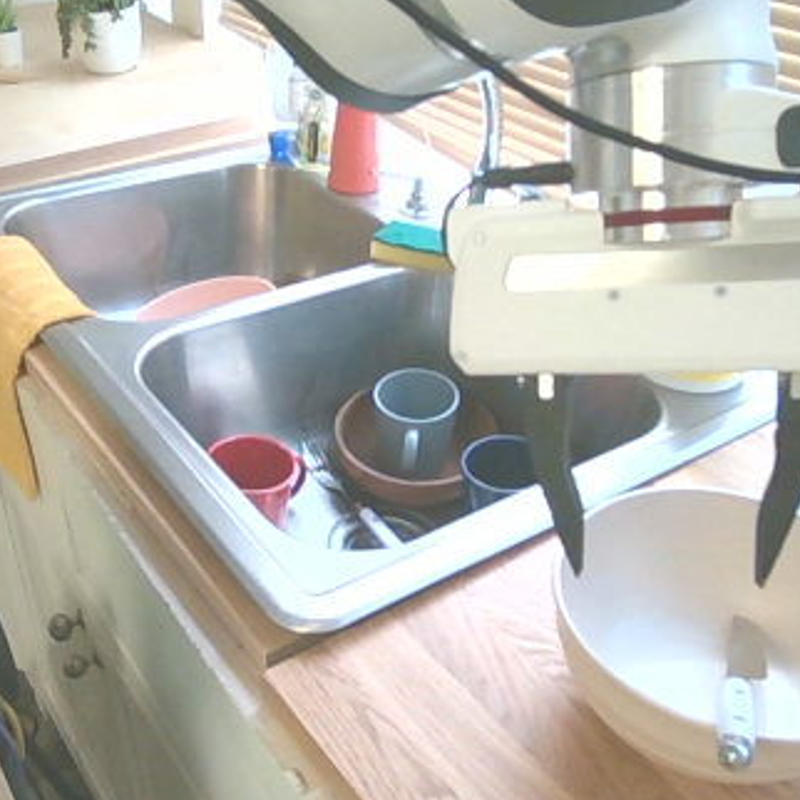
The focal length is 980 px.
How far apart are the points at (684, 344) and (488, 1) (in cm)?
17.1
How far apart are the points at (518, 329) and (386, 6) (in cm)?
15.4
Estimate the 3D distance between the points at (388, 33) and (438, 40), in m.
0.024
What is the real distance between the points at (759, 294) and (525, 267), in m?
0.101
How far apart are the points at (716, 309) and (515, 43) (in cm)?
14.4
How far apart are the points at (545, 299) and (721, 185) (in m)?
0.087
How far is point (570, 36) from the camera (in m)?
0.362
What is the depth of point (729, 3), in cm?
38.4
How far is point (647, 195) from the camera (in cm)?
41.3
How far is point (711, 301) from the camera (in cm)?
42.1
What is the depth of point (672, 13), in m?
0.379
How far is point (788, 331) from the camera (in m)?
0.410
